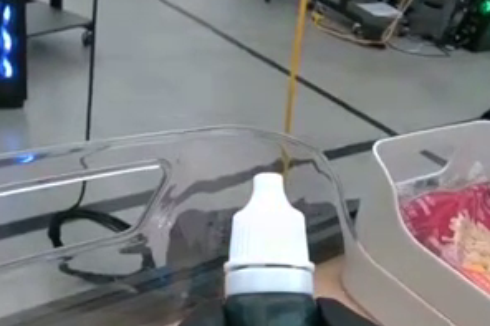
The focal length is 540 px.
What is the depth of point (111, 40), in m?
2.974
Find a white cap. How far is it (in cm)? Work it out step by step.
Location: (269, 265)
Opposite edges: (232, 233), (305, 233)
Size in the image = 305 - 232 = 73 px
True size ≈ 1.4 cm
Depth = focal length · true size / size in the image = 540 · 1.4 / 73 = 10.4 cm
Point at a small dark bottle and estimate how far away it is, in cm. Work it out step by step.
Location: (269, 308)
Opposite edges: (225, 301), (313, 299)
Size in the image = √((313 - 225)² + (301 - 299)²) = 88 px
True size ≈ 1.6 cm
Depth = focal length · true size / size in the image = 540 · 1.6 / 88 = 9.8 cm
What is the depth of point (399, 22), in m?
3.818
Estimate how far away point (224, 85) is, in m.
2.700
